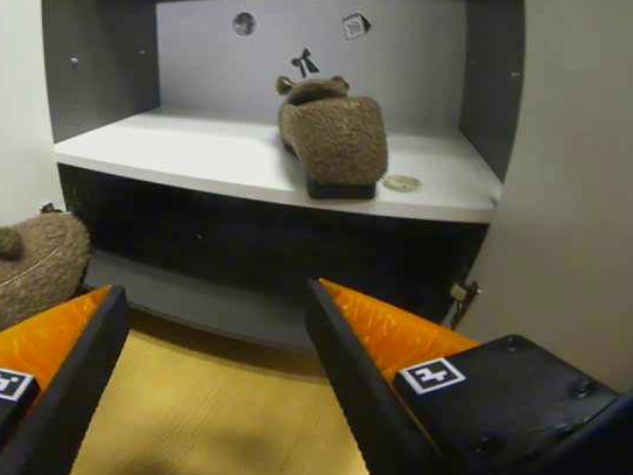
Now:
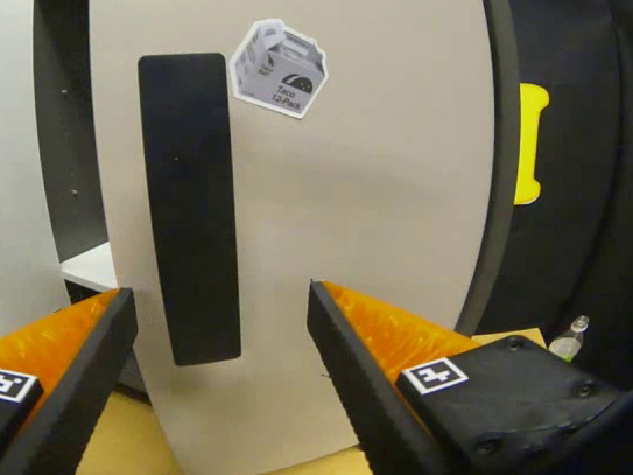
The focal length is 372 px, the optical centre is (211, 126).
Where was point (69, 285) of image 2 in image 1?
[62, 167]
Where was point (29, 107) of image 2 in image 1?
out of view
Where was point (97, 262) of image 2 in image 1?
[96, 144]
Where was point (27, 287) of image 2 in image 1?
[14, 171]
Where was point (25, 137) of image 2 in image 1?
out of view
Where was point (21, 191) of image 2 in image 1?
[19, 57]
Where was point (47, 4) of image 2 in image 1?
out of view
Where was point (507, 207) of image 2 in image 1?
moved
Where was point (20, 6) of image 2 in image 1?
out of view
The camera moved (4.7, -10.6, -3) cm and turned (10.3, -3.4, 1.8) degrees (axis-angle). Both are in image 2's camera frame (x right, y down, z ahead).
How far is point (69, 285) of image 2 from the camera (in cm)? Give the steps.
Same point in image 1: (62, 167)
Lens distortion: too large to triangulate
Estimated depth ≈ 46.4 cm
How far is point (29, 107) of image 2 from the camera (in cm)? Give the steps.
Same point in image 1: out of view, so can't triangulate
Estimated depth ≈ 44.3 cm
